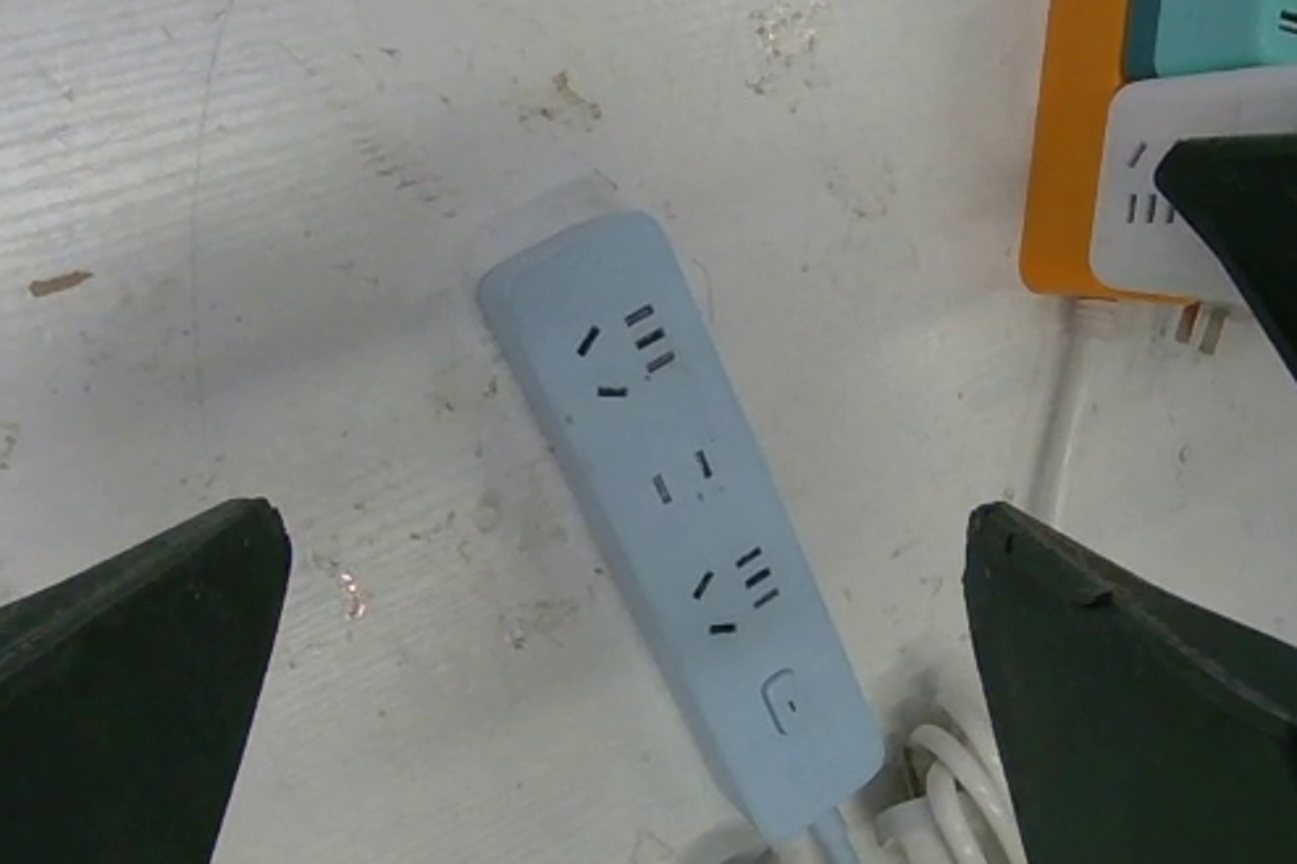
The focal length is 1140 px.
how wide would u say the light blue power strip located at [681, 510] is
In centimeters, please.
about 4.7 cm

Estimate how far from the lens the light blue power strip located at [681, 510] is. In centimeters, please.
about 28.5 cm

